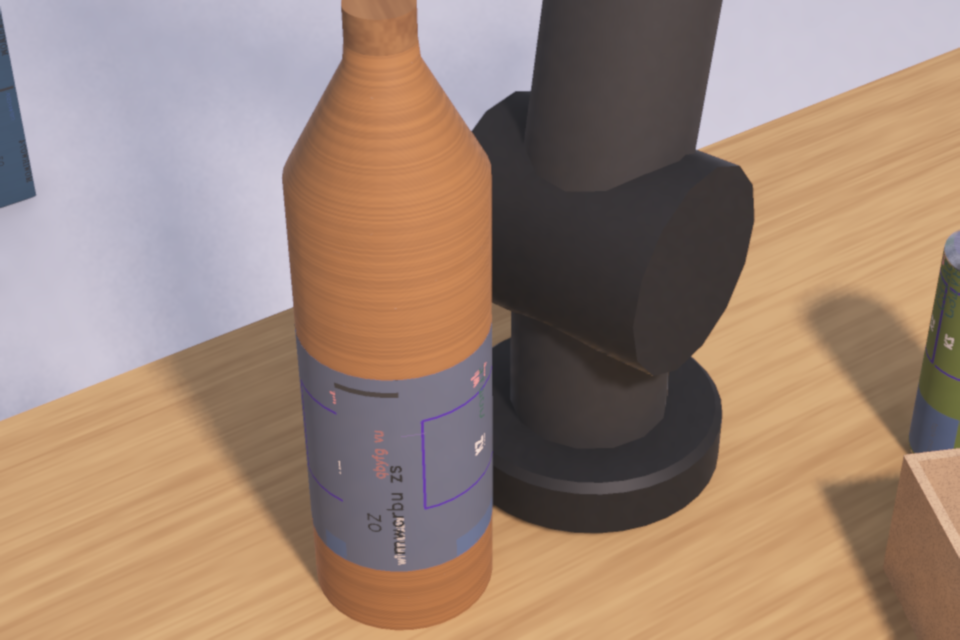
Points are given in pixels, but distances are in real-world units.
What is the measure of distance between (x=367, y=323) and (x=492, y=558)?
0.189 meters

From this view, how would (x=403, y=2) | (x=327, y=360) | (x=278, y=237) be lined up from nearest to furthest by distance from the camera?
1. (x=403, y=2)
2. (x=327, y=360)
3. (x=278, y=237)

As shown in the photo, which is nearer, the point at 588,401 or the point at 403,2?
the point at 403,2

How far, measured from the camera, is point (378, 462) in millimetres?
775

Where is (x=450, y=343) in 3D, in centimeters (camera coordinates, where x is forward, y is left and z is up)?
(74.5, 1.3, -1.0)

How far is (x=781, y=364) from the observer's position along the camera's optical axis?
3.282 feet

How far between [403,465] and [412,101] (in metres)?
0.172

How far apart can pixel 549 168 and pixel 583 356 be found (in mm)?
100

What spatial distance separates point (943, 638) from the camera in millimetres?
800

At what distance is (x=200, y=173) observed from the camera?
7.853ft

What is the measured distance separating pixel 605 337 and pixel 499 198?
0.271 feet

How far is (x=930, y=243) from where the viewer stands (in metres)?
1.096

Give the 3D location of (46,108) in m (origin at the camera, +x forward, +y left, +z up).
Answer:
(2.536, 0.630, 0.307)

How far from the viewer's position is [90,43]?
269.3 centimetres

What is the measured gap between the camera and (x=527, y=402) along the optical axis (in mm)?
895

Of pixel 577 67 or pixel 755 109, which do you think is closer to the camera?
pixel 577 67

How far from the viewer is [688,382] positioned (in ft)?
3.060
